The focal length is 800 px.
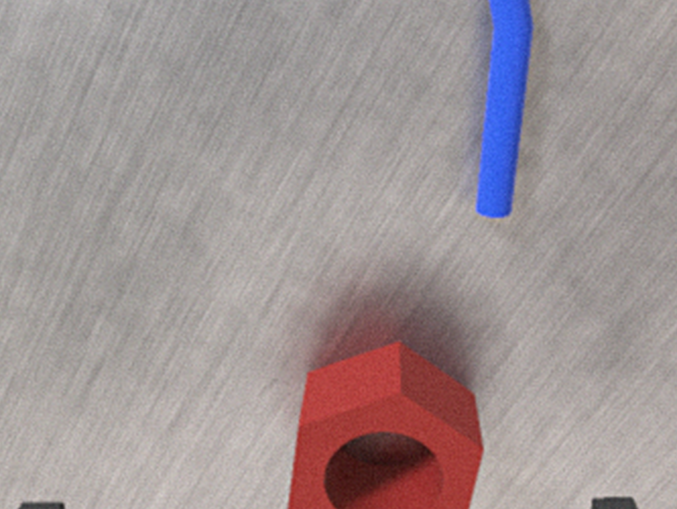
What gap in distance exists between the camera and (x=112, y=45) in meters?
0.13

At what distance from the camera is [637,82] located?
0.12 m

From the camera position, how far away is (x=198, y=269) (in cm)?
14.4

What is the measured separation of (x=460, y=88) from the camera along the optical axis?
0.13m

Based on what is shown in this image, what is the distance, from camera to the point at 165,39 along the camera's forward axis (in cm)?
12.8

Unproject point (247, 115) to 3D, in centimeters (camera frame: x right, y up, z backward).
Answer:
(-1.5, 2.3, -13.2)

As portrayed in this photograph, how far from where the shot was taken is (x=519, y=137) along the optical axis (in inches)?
4.95

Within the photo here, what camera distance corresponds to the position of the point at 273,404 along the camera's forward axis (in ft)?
0.51

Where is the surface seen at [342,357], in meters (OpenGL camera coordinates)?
(0.001, -0.019, -0.150)

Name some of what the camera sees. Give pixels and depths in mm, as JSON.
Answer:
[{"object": "nut", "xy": [395, 491], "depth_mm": 152}]

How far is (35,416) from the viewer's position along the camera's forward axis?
0.16 meters
